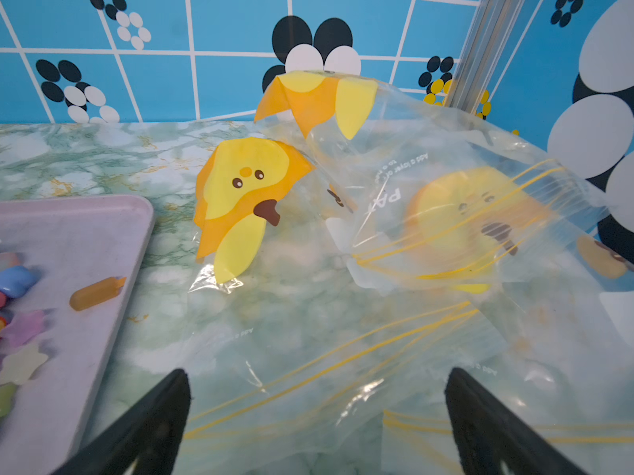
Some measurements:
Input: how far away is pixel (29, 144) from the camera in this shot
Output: 29.6 centimeters
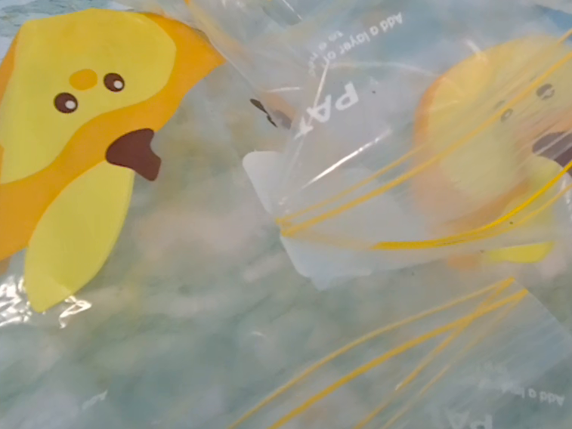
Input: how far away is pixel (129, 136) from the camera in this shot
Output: 19.6 centimeters
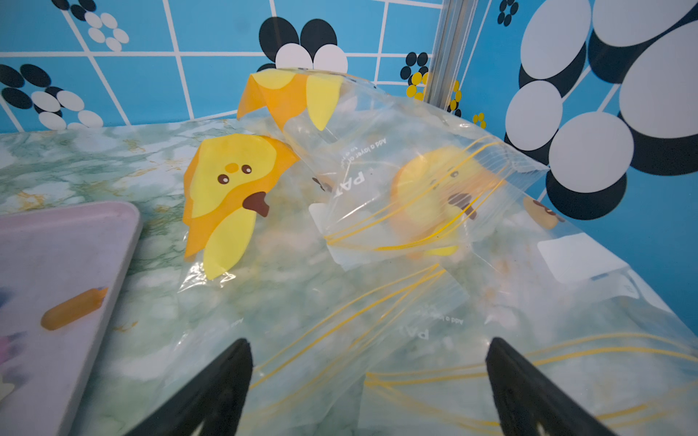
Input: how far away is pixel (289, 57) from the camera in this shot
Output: 37.3 centimeters
